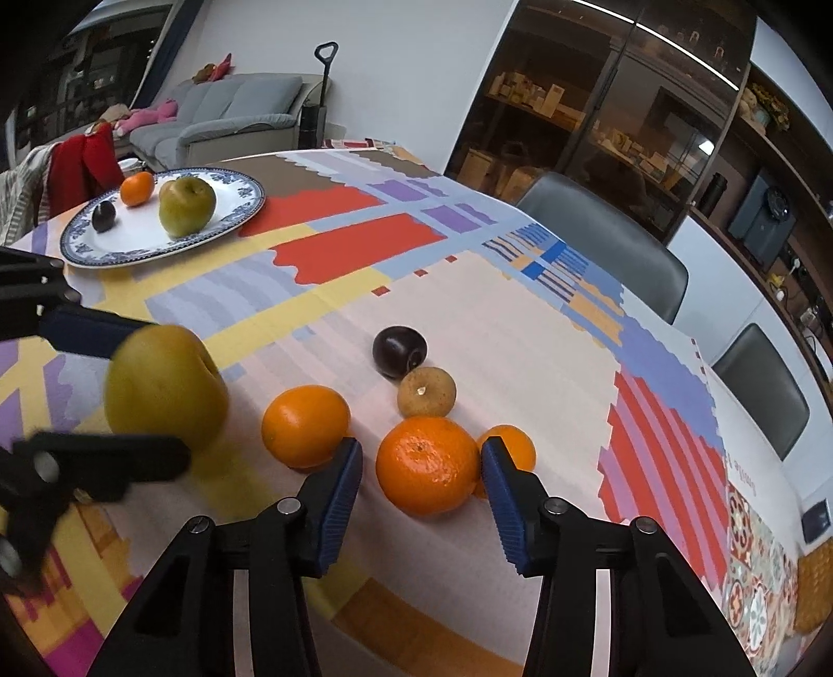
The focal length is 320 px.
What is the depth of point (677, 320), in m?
0.788
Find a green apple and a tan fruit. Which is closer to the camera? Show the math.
Green apple: at (186, 198), depth ~ 16.2 cm
Tan fruit: at (429, 389), depth ~ 14.1 cm
Compare the depths: 14.1 < 16.2
Closer to the camera: tan fruit
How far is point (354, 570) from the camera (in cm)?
9.9
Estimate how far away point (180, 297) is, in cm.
15.5
